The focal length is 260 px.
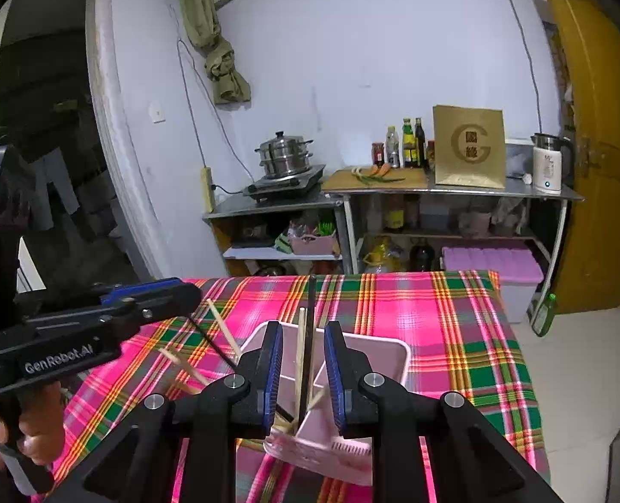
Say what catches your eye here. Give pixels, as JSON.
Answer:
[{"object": "pink divided utensil holder", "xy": [371, 349]}]

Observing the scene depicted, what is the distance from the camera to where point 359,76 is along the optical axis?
1153 mm

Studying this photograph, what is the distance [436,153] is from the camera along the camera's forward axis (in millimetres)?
873

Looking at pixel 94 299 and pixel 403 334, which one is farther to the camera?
pixel 403 334

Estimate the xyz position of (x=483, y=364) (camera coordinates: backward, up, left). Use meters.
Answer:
(-0.281, -0.152, -0.241)

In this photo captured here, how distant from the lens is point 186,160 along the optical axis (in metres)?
1.148

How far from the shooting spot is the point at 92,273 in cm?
240.9

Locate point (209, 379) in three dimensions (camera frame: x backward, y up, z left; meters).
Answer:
(-0.357, -0.199, 0.157)

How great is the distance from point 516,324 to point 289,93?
5.858ft

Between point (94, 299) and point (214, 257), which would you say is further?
point (214, 257)

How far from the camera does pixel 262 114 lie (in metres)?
1.421

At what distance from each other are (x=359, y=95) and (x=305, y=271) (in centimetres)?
105.8

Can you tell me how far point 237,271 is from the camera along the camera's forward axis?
1.553 meters

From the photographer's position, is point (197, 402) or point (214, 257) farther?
point (214, 257)

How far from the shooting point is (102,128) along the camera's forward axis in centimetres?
83.5

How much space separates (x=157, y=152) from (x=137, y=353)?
94.5 centimetres

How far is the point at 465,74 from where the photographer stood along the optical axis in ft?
3.101

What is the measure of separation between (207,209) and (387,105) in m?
1.093
